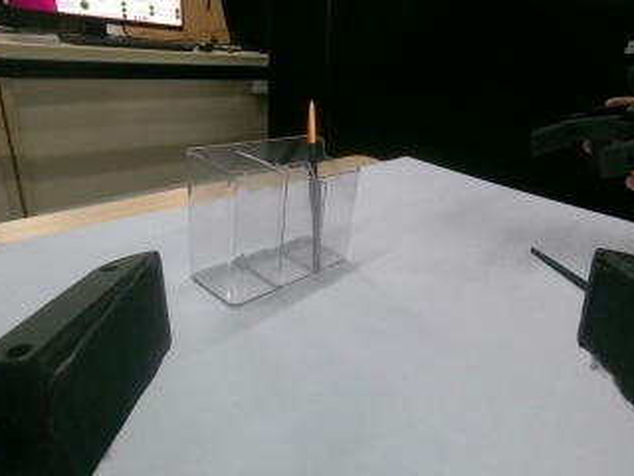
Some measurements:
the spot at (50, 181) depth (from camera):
142 cm
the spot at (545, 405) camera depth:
25 cm
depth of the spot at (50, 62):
95 cm
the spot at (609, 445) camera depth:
23 cm
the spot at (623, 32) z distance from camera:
100 cm
